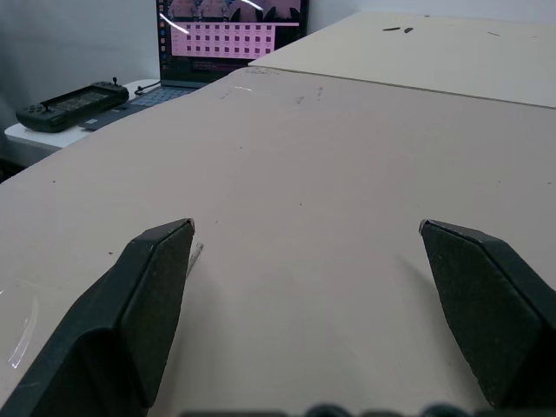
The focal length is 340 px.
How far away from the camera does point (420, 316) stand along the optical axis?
106mm

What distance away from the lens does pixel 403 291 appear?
0.11 meters

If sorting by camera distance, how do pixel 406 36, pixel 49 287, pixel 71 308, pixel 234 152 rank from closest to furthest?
pixel 71 308 → pixel 49 287 → pixel 234 152 → pixel 406 36

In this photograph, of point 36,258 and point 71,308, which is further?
point 36,258

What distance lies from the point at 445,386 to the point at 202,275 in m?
0.08

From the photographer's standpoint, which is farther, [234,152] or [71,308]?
[234,152]

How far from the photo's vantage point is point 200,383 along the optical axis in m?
0.09

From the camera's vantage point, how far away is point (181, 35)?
792 millimetres

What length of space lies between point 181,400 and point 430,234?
82mm

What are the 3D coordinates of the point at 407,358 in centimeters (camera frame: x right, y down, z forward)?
(3.6, 4.2, 9.6)

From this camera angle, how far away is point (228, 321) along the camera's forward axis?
106 mm

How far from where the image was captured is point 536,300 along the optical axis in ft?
0.20

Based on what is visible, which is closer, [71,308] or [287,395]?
[71,308]

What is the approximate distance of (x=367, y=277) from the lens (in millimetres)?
120

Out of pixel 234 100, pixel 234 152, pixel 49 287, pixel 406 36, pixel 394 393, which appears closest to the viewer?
pixel 394 393

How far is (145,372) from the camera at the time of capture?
0.07m

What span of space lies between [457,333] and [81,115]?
822mm

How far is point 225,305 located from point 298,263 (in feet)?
0.10

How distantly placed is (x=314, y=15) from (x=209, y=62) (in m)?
0.26

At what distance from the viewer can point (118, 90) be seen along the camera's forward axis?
787 millimetres

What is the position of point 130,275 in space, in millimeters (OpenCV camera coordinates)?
(-28, 13, 66)

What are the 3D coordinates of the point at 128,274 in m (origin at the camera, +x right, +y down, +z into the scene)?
(-0.029, 0.013, 0.066)

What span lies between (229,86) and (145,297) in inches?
10.68
